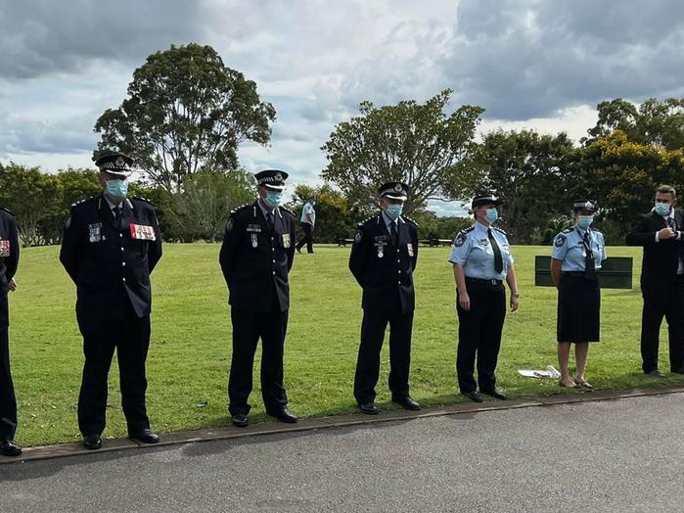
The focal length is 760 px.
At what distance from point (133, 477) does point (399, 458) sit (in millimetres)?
1834

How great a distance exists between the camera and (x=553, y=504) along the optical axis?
448cm

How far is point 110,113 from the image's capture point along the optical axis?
58.1m

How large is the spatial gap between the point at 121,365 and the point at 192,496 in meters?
1.75

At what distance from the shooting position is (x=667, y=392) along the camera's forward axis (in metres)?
7.69

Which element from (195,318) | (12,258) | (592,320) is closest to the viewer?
(12,258)

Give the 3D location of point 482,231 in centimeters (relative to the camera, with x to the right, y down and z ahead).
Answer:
(142, -25, 759)

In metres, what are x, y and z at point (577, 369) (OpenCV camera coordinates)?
(2.53, 1.21, 8.04)

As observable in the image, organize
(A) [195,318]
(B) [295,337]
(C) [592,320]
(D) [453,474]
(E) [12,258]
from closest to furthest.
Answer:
(D) [453,474] → (E) [12,258] → (C) [592,320] → (B) [295,337] → (A) [195,318]

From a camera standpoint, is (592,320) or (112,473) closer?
(112,473)

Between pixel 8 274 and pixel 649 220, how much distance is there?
6681 millimetres

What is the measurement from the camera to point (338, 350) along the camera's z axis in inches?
410

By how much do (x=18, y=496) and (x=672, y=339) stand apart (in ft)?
23.3

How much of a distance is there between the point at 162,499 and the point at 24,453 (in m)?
1.51

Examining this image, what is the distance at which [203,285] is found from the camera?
20.7 meters

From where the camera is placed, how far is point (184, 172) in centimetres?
5913

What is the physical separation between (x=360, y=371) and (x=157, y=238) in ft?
7.26

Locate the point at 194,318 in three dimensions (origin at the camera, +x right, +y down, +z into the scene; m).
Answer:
(-2.76, 1.17, 14.22)

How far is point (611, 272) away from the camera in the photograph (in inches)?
693

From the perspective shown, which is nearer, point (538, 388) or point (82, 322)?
point (82, 322)

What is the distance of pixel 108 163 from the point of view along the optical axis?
591 cm

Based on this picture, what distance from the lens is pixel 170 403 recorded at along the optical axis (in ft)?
23.3

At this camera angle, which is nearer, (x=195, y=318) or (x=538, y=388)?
(x=538, y=388)
